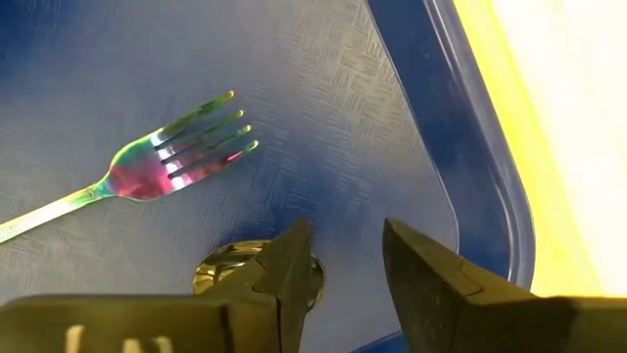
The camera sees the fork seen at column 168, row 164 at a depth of 13.4 cm.
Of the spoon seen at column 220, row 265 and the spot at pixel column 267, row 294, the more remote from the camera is the spoon seen at column 220, row 265.
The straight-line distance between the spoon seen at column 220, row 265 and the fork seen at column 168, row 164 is 4.9 cm.
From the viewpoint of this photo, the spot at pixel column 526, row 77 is 13.5 cm away.
